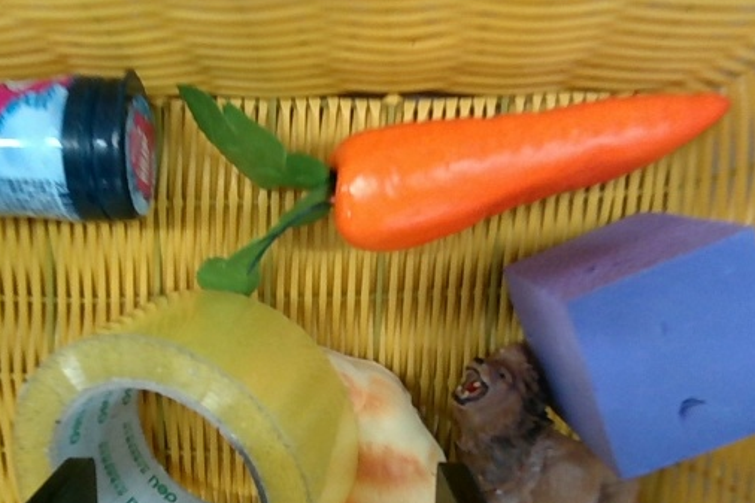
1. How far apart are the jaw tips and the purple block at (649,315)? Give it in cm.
12.1 cm
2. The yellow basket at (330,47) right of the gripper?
yep
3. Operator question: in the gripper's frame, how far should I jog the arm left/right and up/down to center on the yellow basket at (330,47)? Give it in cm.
1.8 cm to the right, 12.7 cm up
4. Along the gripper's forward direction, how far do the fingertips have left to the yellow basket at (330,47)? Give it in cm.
3.7 cm
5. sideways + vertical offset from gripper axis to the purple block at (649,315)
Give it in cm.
11.2 cm to the right, 4.3 cm up
